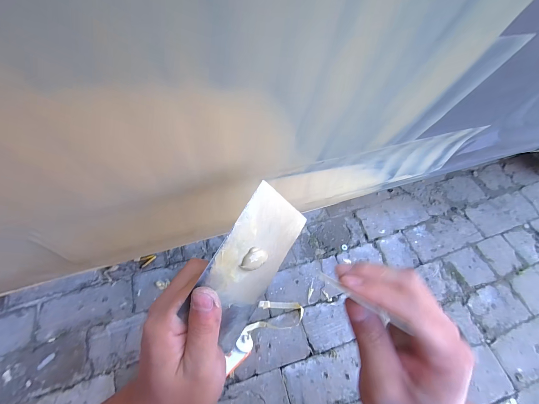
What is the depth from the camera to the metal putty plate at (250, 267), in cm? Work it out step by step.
Opposite edges: (296, 209), (218, 344)
Real span across the line of sight ≈ 13.7 cm
Span in pixels = √((296 − 218)² + (344 − 209)²) = 156 px
Focal length ≈ 250 px
Depth = focal length × real span / span in pixels = 250 × 13.7 / 156 = 22.0 cm
